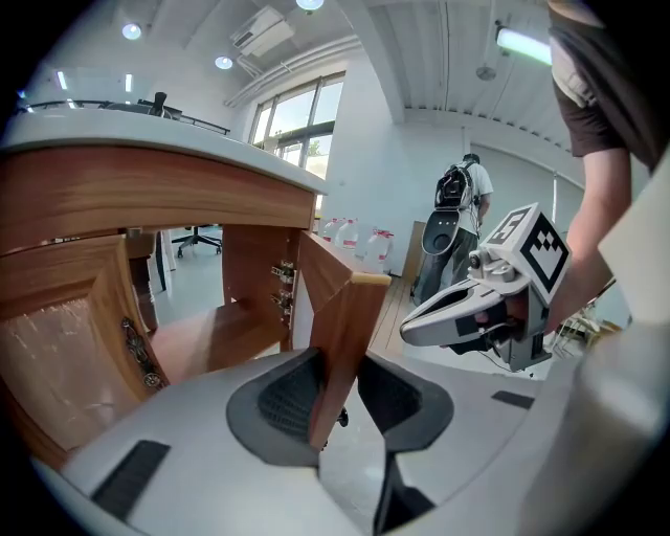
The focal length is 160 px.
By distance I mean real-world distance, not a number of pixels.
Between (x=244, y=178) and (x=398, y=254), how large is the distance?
2.577m

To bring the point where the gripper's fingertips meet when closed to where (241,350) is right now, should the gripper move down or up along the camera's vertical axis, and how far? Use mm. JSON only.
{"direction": "down", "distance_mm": 122}

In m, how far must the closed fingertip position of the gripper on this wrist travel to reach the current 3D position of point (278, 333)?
0.323

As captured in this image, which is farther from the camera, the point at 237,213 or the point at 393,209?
the point at 393,209

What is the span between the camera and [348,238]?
1988 mm

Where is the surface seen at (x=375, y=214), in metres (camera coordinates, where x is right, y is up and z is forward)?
(0.653, 0.928, 2.533)

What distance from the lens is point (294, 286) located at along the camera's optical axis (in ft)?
1.095

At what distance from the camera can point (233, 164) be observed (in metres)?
0.145

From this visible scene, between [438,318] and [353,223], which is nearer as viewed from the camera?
[438,318]

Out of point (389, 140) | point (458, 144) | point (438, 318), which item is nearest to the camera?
point (438, 318)

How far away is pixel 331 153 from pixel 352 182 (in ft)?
2.682

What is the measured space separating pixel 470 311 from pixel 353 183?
2.943 metres

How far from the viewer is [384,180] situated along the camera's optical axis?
7.749 ft

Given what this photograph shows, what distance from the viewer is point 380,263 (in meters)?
1.915

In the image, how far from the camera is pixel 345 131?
246.8 centimetres

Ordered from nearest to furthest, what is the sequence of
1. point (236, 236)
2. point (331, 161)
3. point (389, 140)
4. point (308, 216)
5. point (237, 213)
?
point (237, 213) < point (308, 216) < point (236, 236) < point (389, 140) < point (331, 161)

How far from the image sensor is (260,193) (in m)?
0.194

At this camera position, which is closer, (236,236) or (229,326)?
(229,326)

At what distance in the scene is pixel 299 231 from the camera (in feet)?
1.058

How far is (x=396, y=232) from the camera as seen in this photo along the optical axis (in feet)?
8.003

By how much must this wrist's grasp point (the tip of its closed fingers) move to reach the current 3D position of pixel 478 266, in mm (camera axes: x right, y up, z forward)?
(156, 57, 37)

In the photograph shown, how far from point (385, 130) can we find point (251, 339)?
10.904 ft

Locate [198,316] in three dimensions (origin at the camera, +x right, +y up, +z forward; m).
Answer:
(-0.377, -0.130, 0.345)

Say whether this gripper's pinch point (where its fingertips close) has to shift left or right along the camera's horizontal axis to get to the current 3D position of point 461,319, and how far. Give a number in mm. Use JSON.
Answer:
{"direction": "right", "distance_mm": 106}

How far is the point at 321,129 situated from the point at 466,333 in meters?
4.295

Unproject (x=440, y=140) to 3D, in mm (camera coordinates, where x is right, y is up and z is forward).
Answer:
(1637, 2032, 1821)

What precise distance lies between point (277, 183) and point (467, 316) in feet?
0.937
